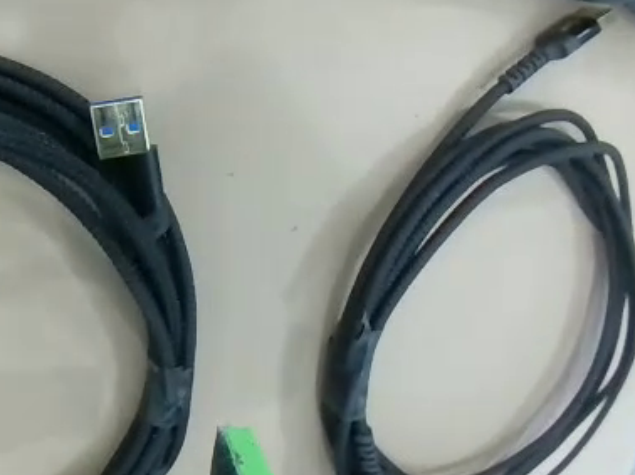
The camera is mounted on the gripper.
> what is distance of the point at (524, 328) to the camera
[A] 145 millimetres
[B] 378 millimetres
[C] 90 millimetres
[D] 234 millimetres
[D]
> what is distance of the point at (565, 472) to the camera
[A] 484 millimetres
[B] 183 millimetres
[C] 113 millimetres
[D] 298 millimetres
[D]
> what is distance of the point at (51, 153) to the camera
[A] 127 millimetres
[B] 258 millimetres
[A]
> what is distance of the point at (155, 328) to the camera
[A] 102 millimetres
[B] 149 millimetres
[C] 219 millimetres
[B]
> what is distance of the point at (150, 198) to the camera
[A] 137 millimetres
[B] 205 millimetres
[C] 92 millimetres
[A]
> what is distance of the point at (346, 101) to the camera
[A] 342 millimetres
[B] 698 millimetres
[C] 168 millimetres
[C]
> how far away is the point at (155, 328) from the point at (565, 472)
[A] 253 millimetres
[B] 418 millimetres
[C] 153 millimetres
[A]
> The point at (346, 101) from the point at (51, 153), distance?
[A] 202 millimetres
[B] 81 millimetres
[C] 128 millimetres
[B]
